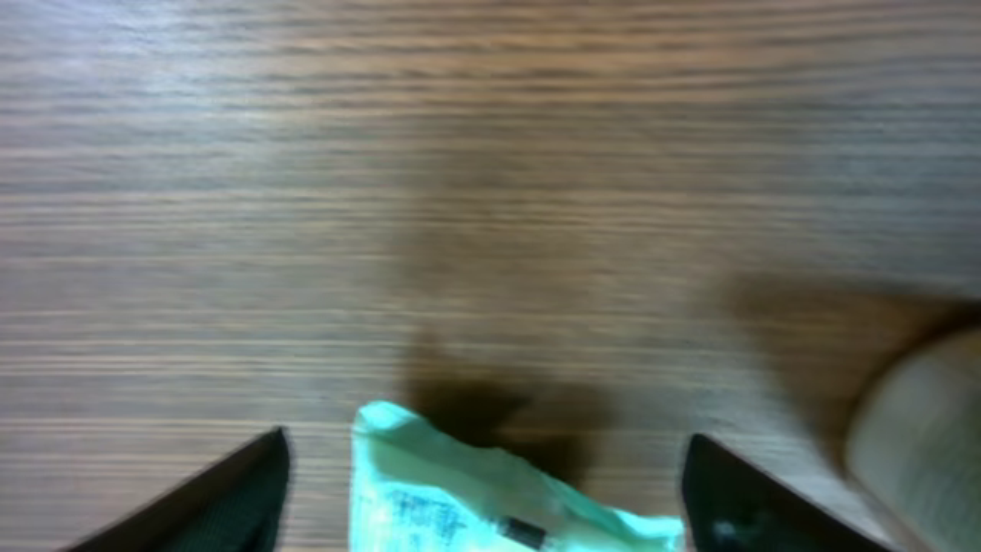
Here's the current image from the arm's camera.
[request] What's the left/right, up/down, in/out move that gets the jaws onto the pale green packet (millimetres)? Just the number. Use signs: + is right and up and forward.
[reply] -8, -16, +5
